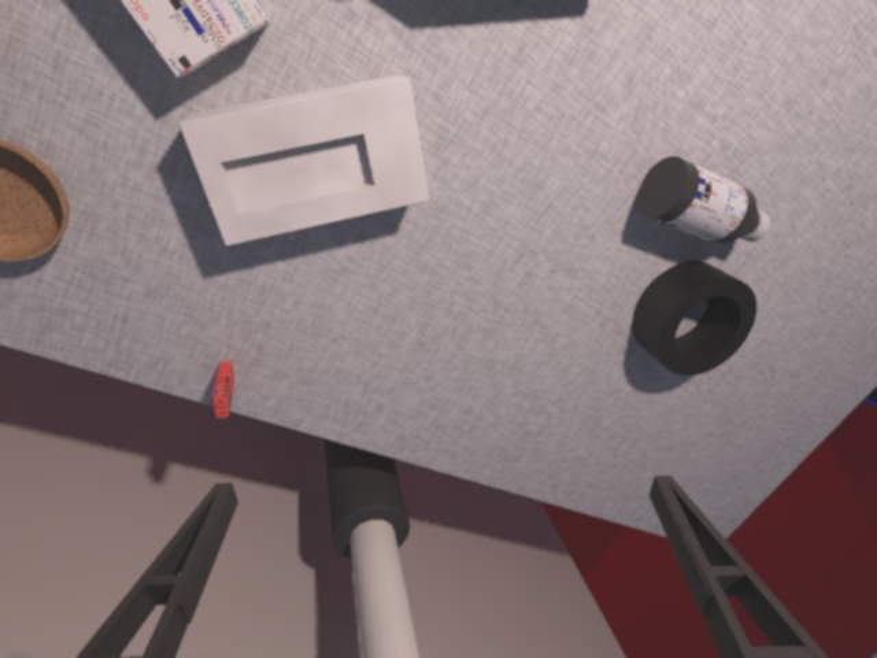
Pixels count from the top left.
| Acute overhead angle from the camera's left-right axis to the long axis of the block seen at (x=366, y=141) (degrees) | 9 |
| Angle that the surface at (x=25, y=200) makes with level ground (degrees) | 0 |
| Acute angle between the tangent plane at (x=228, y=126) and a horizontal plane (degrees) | 0 |
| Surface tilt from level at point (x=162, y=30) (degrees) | 0 |
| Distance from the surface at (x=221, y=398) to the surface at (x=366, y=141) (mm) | 235 |
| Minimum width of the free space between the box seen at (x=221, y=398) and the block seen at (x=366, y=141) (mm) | 126 |
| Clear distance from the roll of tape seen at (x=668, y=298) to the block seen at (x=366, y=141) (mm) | 275 |
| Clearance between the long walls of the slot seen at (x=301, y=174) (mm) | 37 |
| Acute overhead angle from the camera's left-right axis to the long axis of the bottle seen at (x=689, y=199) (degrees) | 21 |
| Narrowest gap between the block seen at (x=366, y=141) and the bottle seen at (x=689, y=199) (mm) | 211 |
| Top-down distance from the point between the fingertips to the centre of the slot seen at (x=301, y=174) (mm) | 31 |
